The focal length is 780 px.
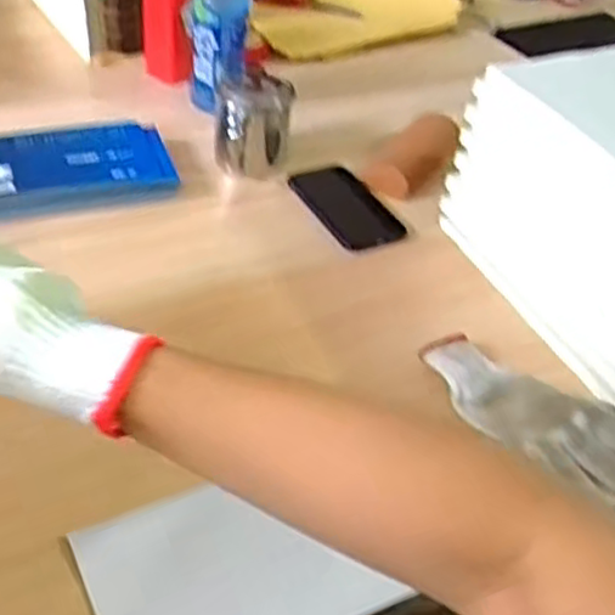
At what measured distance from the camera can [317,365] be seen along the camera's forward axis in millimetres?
733

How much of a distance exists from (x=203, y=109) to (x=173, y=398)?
2.492 ft

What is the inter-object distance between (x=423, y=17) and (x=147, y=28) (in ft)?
1.518

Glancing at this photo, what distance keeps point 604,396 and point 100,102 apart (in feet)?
2.475

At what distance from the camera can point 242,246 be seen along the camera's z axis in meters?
0.803

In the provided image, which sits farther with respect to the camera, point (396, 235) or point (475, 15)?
point (475, 15)

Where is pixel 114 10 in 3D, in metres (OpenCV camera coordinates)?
(-0.265, -0.406, 1.075)

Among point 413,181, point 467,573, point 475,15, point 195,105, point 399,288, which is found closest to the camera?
point 467,573

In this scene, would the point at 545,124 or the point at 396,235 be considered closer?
the point at 545,124

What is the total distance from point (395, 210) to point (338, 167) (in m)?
0.095

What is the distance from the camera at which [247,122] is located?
2.902 ft

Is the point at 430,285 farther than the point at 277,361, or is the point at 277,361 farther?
the point at 430,285

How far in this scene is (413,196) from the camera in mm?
895

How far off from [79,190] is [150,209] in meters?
0.079

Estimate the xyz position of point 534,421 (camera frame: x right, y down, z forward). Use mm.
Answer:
(182, 93, 653)

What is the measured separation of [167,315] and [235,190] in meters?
0.197

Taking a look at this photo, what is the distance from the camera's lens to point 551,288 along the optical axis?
760mm

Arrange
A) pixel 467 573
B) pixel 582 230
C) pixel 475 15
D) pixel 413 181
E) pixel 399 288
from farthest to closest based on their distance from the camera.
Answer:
pixel 475 15
pixel 413 181
pixel 399 288
pixel 582 230
pixel 467 573

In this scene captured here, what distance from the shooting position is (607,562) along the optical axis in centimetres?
30.6

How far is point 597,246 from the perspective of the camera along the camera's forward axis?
694mm

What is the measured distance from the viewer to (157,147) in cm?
89.4

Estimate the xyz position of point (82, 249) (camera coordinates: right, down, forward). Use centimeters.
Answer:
(-22.6, -5.8, 77.0)

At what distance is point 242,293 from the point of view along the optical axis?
2.533 ft
